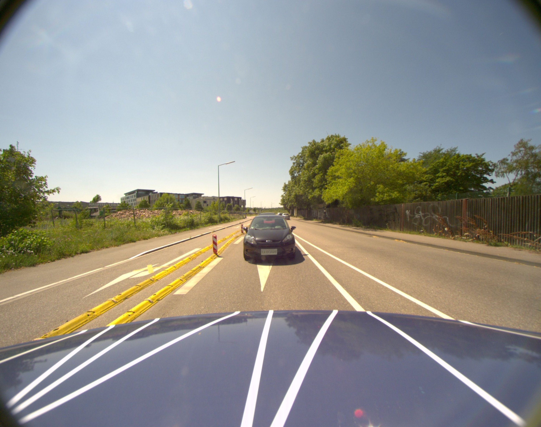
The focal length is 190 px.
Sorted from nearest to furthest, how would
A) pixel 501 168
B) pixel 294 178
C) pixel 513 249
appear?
pixel 513 249 < pixel 294 178 < pixel 501 168

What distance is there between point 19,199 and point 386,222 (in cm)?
2417

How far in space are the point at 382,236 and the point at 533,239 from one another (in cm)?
617

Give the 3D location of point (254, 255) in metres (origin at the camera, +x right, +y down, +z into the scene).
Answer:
(-0.50, 1.15, 5.50)

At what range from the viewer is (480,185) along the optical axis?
45.0 meters

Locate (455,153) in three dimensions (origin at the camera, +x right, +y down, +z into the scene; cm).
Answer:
(5005, -1699, 5173)

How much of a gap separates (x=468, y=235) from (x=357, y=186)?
9.17m

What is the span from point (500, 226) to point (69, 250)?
17.2 meters

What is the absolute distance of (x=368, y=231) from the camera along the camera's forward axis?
15.1 m

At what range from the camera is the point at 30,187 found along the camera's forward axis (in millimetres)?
10860

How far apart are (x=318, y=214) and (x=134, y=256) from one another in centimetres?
2811

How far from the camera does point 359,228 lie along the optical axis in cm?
1737

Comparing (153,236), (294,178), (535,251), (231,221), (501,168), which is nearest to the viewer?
(535,251)

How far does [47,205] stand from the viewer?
38.6 ft

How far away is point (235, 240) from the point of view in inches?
451

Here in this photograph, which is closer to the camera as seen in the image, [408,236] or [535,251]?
[535,251]

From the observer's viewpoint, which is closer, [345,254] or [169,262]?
[169,262]

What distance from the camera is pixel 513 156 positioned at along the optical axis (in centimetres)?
5014

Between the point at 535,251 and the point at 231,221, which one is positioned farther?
the point at 231,221

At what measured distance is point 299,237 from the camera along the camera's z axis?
481 inches

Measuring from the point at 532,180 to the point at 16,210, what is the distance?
87393mm

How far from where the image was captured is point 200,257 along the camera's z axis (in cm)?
722

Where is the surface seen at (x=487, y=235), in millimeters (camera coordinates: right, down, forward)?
(9024, 849, 7935)
